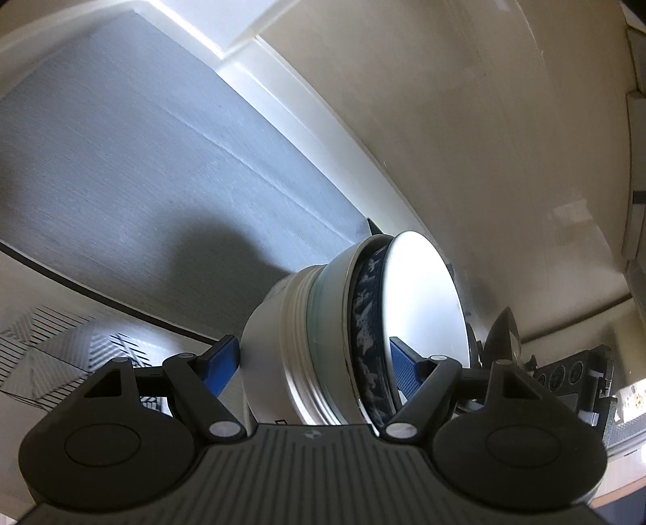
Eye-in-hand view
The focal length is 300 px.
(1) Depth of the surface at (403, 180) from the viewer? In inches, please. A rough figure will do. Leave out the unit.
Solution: 18
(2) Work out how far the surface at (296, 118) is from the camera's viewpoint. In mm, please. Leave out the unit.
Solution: 351
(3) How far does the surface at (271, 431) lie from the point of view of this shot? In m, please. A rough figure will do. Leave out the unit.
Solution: 0.06
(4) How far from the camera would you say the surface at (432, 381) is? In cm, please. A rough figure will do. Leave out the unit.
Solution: 8
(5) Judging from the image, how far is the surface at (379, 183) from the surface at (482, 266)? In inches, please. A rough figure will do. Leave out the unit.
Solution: 13
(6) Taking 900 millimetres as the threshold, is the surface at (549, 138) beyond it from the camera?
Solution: no
